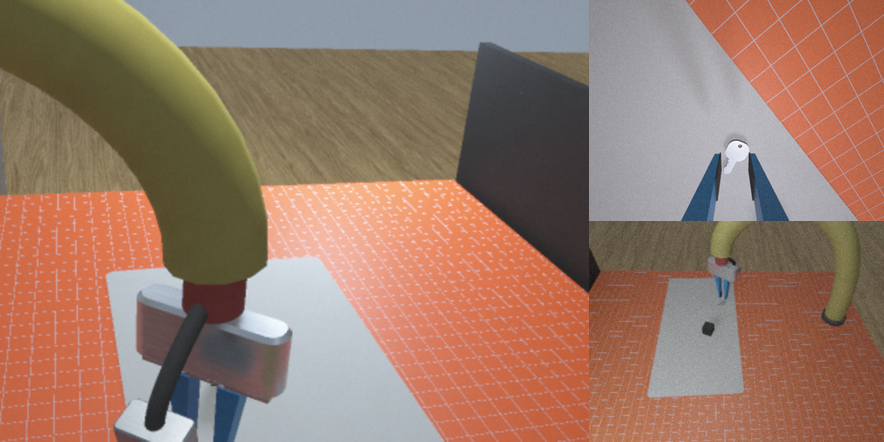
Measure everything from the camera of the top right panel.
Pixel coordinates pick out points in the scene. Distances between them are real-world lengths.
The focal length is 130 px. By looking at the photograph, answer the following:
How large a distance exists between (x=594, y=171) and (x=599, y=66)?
10.3 cm

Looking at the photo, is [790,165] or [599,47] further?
[790,165]

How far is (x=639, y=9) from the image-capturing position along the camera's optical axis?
0.092 metres

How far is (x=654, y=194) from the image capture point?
0.137 m

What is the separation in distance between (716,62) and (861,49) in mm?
119

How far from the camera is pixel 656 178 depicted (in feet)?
0.434

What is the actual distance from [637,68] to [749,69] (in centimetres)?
9.0

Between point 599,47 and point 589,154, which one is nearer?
point 599,47

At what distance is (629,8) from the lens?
9.1 cm

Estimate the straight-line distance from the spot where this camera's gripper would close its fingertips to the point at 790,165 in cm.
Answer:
6.7

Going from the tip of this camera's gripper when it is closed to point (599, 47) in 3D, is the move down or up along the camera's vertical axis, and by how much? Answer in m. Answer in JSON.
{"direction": "up", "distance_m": 0.089}

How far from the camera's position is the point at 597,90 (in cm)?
10.6

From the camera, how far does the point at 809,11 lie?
97 millimetres

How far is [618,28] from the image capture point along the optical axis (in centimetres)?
9.4

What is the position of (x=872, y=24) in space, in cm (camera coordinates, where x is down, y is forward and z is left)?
(-6.7, 10.1, -10.6)

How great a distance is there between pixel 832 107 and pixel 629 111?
0.181 m

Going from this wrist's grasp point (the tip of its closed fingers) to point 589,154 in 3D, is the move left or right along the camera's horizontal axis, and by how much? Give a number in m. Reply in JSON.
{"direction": "left", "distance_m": 0.138}

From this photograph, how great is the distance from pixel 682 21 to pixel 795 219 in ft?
0.769

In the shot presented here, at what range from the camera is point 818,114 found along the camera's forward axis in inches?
4.72

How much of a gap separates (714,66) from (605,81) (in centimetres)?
8.9

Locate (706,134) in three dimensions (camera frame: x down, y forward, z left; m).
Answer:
(0.023, 0.120, 0.028)

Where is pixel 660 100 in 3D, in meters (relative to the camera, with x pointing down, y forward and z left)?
(-0.009, 0.110, 0.065)

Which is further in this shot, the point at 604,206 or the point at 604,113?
the point at 604,206

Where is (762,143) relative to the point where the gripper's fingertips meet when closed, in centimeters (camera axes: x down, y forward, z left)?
(-0.8, 2.2, -2.6)

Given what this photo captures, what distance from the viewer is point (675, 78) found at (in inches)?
4.16
